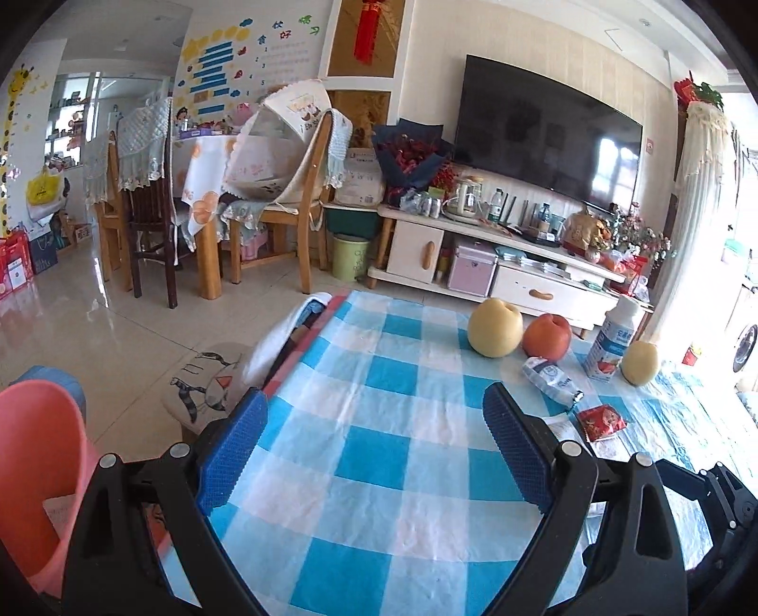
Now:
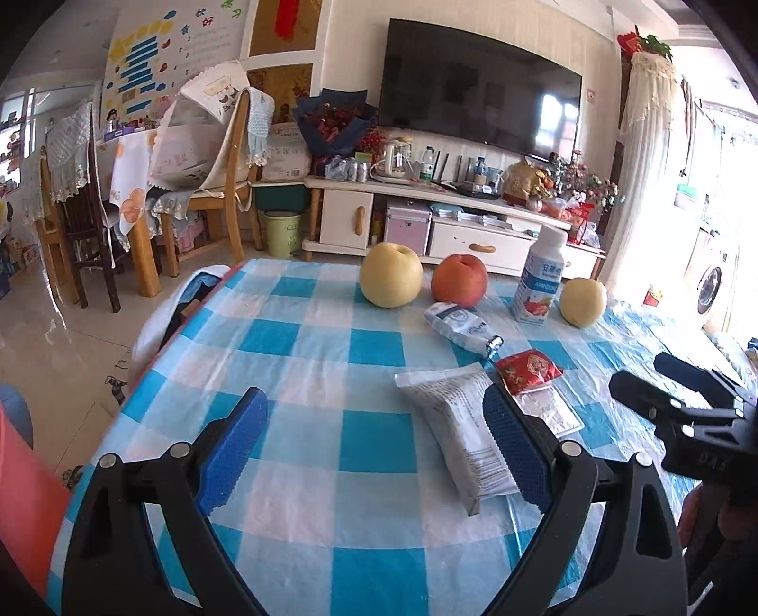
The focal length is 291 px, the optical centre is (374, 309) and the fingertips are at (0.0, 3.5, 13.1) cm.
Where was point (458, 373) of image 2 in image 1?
[552, 421]
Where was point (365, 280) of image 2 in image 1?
[475, 331]
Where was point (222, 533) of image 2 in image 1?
[370, 557]
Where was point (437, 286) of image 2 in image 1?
[528, 341]
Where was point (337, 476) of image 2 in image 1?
[469, 504]
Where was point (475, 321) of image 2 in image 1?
[562, 377]
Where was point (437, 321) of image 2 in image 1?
[534, 374]
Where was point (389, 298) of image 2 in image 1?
[494, 350]
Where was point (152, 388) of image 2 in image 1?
[280, 415]
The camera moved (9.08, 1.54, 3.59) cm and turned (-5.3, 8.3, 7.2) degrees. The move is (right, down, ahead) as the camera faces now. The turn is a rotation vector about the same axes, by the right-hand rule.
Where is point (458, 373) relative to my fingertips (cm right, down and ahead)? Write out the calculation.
In image 1: (552, 421)
Lens distortion: too large to triangulate
Depth by eye ≈ 26.3 cm
Right of the camera ≈ 8.0 cm
Down from the camera ≈ 6.1 cm
Offset = (right, down, depth) - fingertips = (8.0, 6.1, 26.3) - (0.0, 3.5, 13.1) = (8.0, 2.6, 13.2) cm
Between the fingers? no
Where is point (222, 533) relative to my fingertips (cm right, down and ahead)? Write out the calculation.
In image 1: (370, 557)
Lens distortion: too large to triangulate
Depth by eye ≈ 12.1 cm
Right of the camera ≈ -9.5 cm
Down from the camera ≈ 13.9 cm
Offset = (right, down, depth) - fingertips = (-9.5, 13.9, 12.1) - (0.0, 3.5, 13.1) = (-9.5, 10.4, -1.0) cm
Between the fingers? no
